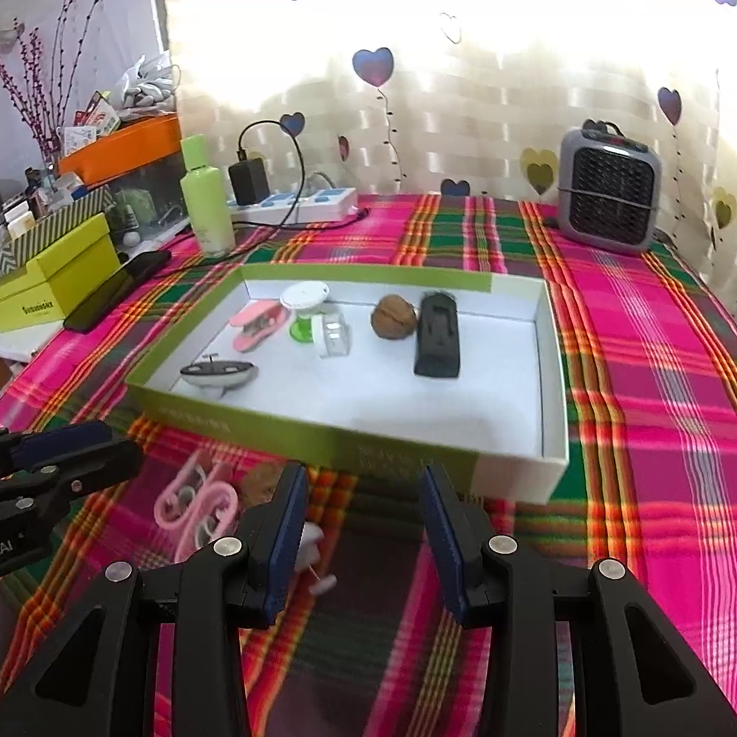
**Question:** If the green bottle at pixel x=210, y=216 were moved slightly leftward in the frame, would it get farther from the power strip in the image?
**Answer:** yes

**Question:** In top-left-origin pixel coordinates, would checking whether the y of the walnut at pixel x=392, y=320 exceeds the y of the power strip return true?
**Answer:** yes

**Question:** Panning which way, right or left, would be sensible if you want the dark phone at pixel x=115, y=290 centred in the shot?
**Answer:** left

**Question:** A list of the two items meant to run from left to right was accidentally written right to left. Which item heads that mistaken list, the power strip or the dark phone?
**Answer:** the power strip

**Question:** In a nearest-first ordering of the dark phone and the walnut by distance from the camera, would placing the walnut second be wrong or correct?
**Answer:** wrong

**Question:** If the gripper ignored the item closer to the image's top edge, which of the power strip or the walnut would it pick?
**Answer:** the walnut

